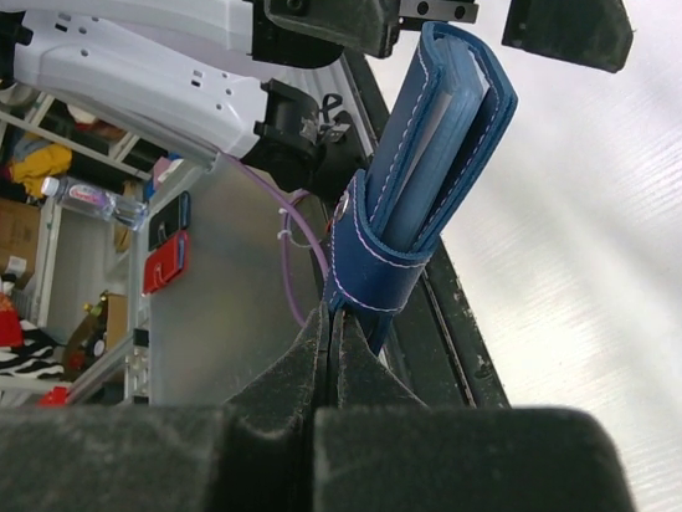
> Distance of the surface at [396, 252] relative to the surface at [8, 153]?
285.6 cm
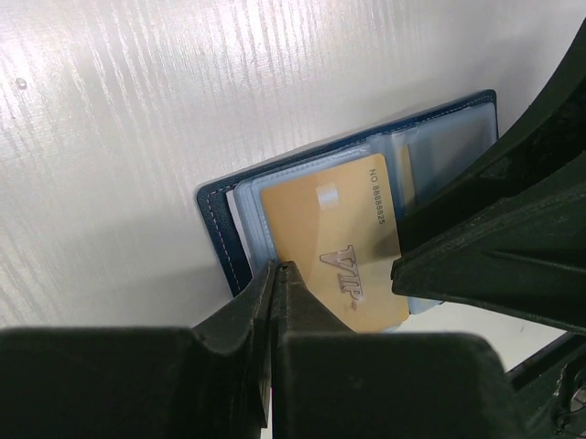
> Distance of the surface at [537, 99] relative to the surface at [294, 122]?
9.8 cm
